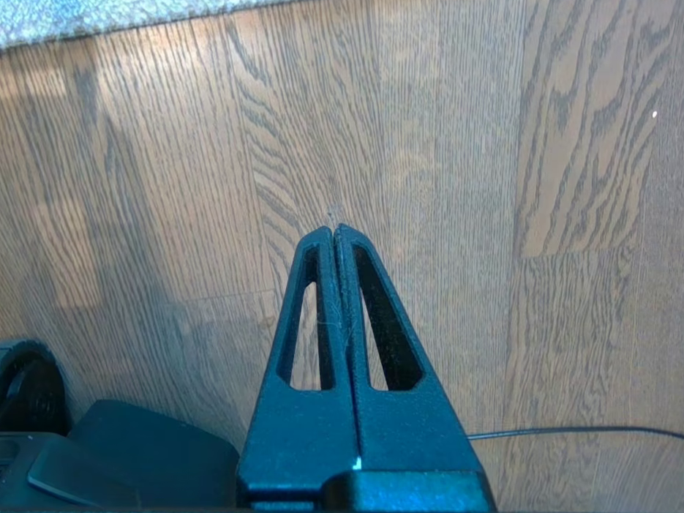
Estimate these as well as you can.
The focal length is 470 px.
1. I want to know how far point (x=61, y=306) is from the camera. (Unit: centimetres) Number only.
49.0
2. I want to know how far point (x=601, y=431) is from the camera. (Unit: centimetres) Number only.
61.5
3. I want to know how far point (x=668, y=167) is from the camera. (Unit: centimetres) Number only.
48.0
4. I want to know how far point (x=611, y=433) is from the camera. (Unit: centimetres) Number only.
61.8
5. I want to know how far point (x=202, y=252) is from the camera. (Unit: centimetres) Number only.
47.7
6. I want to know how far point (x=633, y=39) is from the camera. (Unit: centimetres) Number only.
42.8
